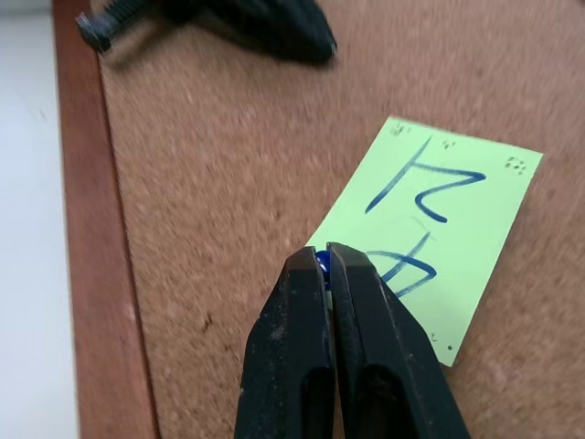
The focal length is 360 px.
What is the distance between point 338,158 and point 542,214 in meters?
0.075

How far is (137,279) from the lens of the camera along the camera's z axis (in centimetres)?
11.0

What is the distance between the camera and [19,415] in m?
0.099

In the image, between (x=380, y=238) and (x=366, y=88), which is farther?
(x=366, y=88)

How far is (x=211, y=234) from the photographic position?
11.9 cm

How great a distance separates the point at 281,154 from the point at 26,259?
0.097 metres

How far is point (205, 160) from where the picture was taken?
0.441ft

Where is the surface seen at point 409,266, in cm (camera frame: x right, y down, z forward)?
(3.6, 1.4, 10.7)

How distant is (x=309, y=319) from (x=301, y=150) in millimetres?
84

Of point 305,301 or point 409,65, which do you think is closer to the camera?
point 305,301

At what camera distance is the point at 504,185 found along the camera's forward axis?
117 millimetres

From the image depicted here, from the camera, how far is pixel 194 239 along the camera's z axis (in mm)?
118

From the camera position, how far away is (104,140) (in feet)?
0.443

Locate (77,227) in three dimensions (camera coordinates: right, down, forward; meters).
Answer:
(-0.069, 0.002, 0.116)

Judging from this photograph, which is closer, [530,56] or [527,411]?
[527,411]

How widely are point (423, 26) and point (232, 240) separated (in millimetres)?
152

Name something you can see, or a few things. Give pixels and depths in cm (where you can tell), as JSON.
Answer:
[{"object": "light green note", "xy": [436, 233], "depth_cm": 11.2}, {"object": "blue pushpin", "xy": [324, 264]}]

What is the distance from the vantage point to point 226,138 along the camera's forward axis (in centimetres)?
14.0
